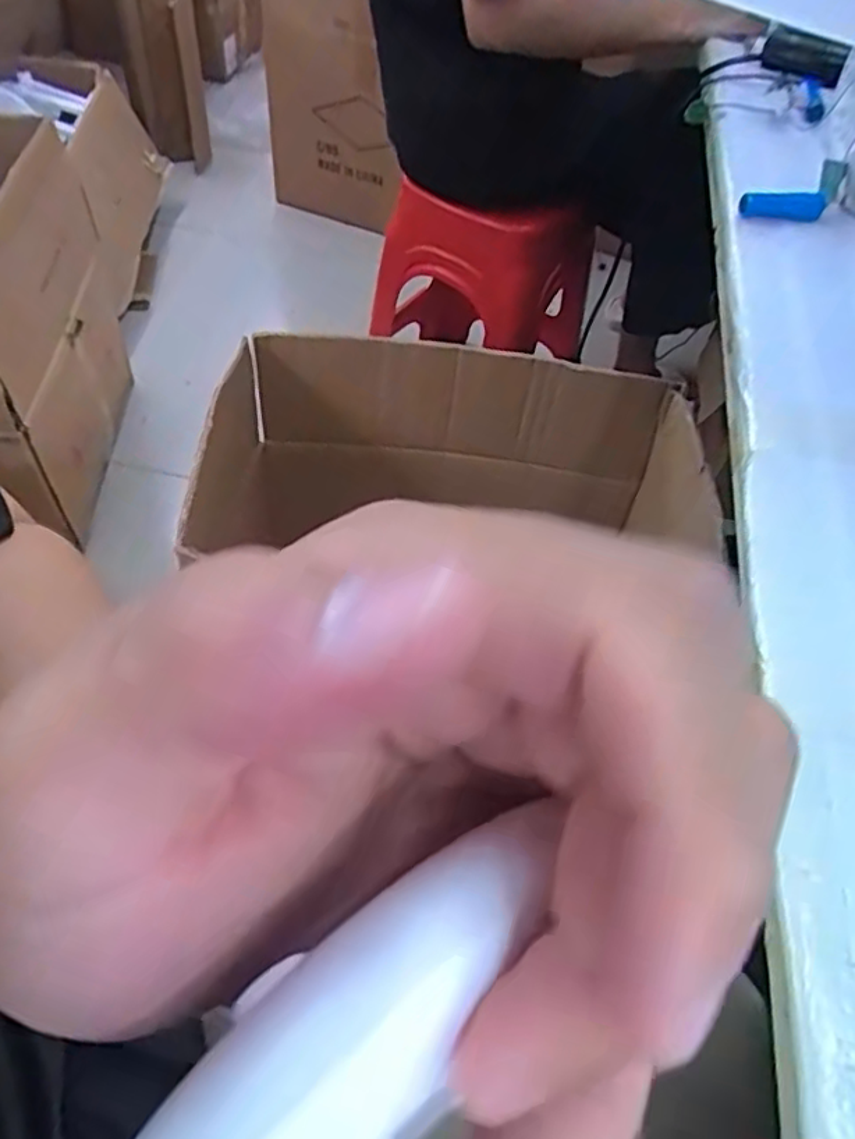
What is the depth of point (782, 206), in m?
0.57
